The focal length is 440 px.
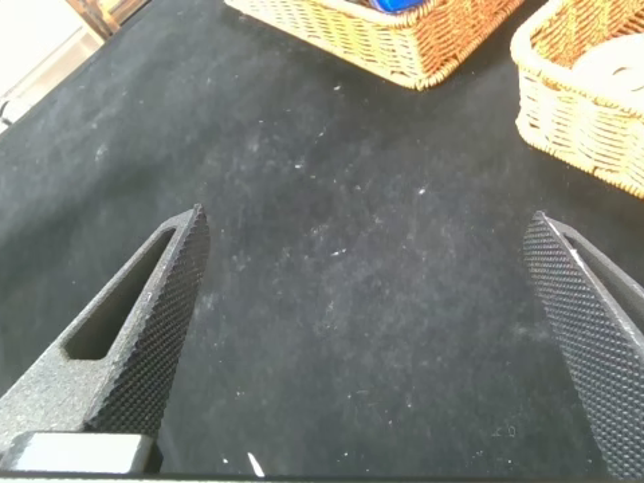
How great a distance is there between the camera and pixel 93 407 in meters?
0.077

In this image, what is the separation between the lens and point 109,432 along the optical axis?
0.080 meters

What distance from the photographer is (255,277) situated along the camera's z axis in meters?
0.336

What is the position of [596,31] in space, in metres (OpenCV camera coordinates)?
(0.181, -0.139, 0.281)

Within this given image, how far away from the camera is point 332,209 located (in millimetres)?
338

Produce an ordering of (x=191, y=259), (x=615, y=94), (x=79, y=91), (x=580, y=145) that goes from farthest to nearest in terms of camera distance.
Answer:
(x=79, y=91)
(x=580, y=145)
(x=615, y=94)
(x=191, y=259)

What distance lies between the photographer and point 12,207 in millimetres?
551

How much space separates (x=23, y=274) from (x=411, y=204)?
0.416 metres

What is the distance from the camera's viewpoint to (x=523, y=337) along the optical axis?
0.765 ft

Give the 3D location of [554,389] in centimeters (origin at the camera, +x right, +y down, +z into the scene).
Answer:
(11.8, 7.5, 21.5)

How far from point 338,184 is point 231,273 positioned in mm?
110

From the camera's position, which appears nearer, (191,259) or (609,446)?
(609,446)

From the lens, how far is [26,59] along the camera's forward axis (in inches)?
87.50

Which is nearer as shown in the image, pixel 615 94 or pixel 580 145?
pixel 615 94

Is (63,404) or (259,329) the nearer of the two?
(63,404)

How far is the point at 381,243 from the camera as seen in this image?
30.3 centimetres

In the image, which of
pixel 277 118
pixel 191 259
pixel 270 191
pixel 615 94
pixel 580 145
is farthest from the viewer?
pixel 277 118

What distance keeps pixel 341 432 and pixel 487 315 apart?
10.8cm

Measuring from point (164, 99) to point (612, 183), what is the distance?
0.480 metres

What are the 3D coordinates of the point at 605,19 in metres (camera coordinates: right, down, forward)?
(0.187, -0.147, 0.281)

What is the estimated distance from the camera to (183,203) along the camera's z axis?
417 mm

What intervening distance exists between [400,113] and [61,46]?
2.446 m

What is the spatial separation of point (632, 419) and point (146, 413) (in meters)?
0.100
